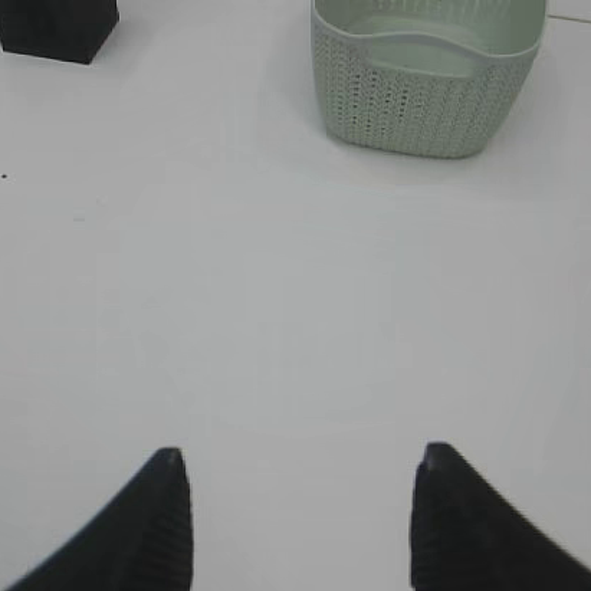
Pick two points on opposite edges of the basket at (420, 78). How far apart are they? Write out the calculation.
Actual size ≈ 13.7 cm
Edge pixels: (315, 79), (525, 79)
Size in pixels = 525 - 315 = 210 px
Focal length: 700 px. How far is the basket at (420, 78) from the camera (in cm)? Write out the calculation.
Depth = focal length * actual size / size in pixels = 700 * 13.7 / 210 = 45.7 cm
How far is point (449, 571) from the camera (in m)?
0.10
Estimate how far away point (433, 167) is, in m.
0.50
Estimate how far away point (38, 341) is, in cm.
39.6
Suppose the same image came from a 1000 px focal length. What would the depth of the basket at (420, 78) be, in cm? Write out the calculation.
Depth = focal length * actual size / size in pixels = 1000 * 13.7 / 210 = 65.2 cm
